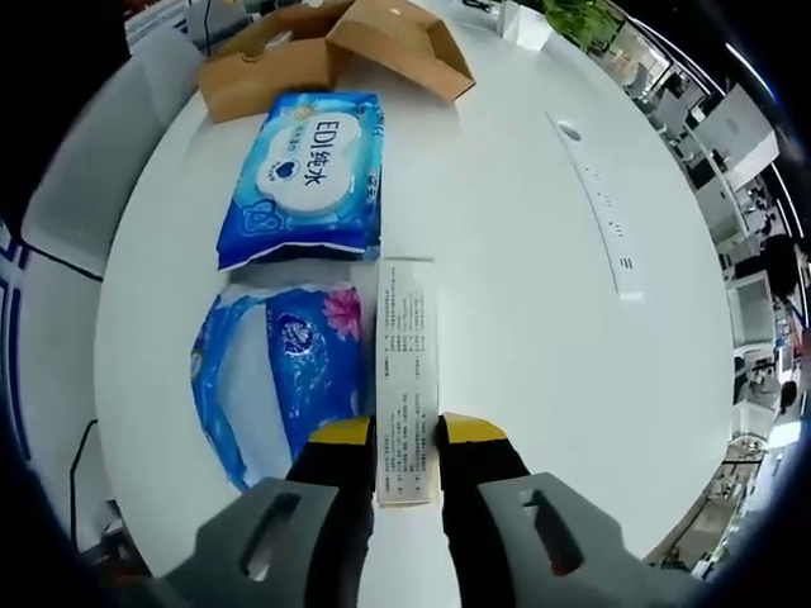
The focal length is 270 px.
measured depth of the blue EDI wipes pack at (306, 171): 16.3 cm
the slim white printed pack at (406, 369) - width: 2.7 cm
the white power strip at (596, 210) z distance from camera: 24.1 cm
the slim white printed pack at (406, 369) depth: 11.3 cm
